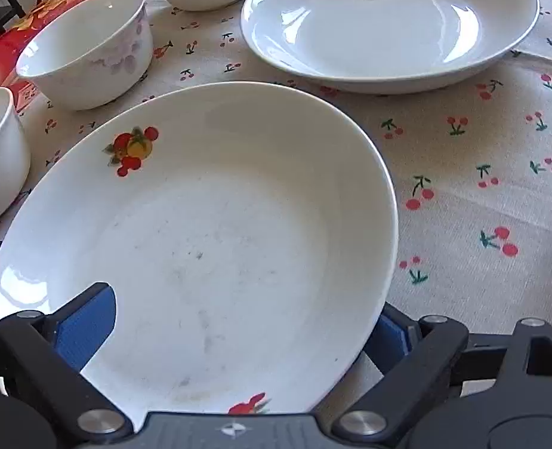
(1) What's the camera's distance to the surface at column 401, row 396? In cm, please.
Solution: 6.7 cm.
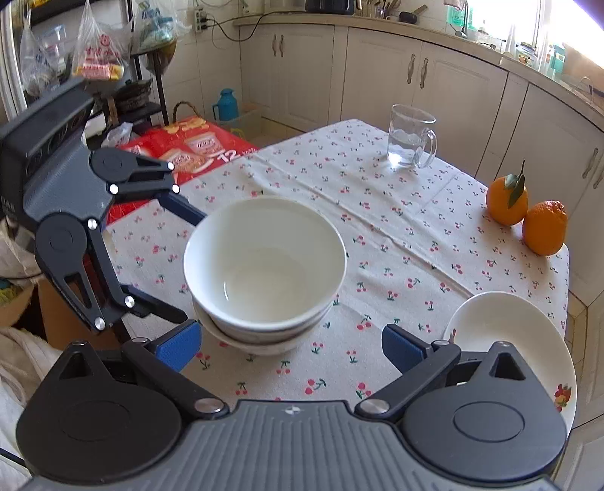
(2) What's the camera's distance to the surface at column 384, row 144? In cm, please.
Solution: 50.5 cm.
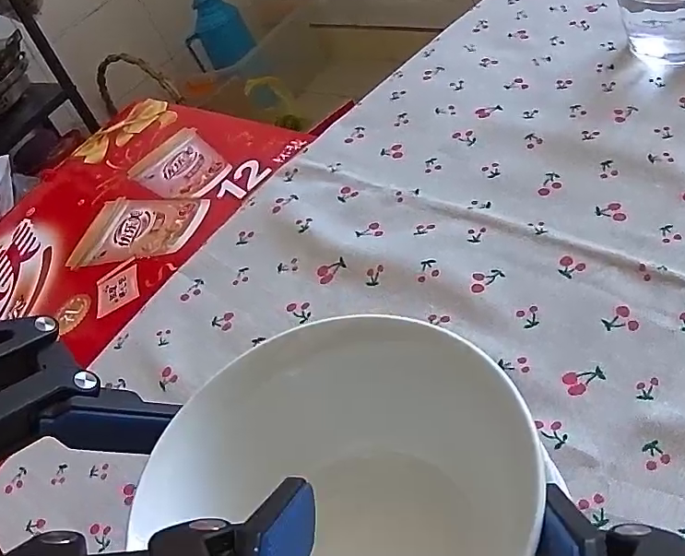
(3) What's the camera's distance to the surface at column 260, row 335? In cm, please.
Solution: 35.6 cm.
